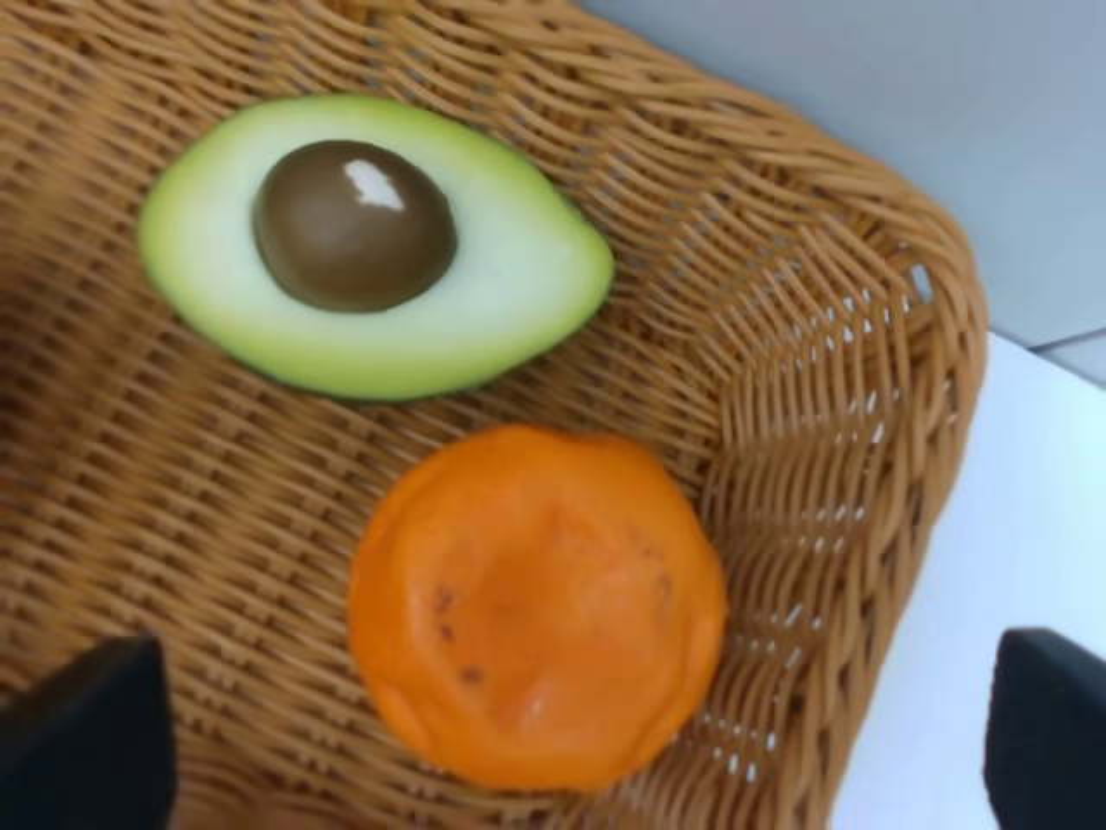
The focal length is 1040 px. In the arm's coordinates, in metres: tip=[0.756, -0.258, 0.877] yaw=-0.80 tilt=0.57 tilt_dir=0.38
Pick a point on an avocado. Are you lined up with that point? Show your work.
Avocado: pixel (374, 244)
Spot straight below the gripper: (489, 646)
Offset right in the picture ≈ -0.021 m
Offset up in the picture ≈ 0.075 m
Picture right, in the arm's axes = (cos(yaw), sin(yaw)) = (cos(-0.80), sin(-0.80)) = (0.697, -0.717)
Picture up, in the arm's axes = (-sin(yaw), cos(yaw)) = (0.717, 0.697)
Move = offset right × picture right + offset up × picture up = -0.021 × (0.697, -0.717) + 0.075 × (0.717, 0.697) = (0.039, 0.067) m
Goal = tip + move = (0.756, -0.258) + (0.039, 0.067) = (0.795, -0.191) m
Distance to move = √(0.039² + 0.067²) = 0.078 m
Lined up (within 0.02 m)? 0.078 ≥ 0.02, so no
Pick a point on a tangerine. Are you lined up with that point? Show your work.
Tangerine: pixel (534, 606)
Spot straight below the gripper: (489, 646)
Offset right in the picture ≈ 0.008 m
Offset up in the picture ≈ 0.007 m
Picture right, in the arm's axes = (cos(yaw), sin(yaw)) = (cos(-0.80), sin(-0.80)) = (0.697, -0.717)
Picture up, in the arm's axes = (-sin(yaw), cos(yaw)) = (0.717, 0.697)
Move = offset right × picture right + offset up × picture up = 0.008 × (0.697, -0.717) + 0.007 × (0.717, 0.697) = (0.011, -0.001) m
Goal = tip + move = (0.756, -0.258) + (0.011, -0.001) = (0.767, -0.259) m
Distance to move = √(0.011² + (-0.001)²) = 0.011 m
Lined up (within 0.02 m)? 0.011 < 0.02, so yes
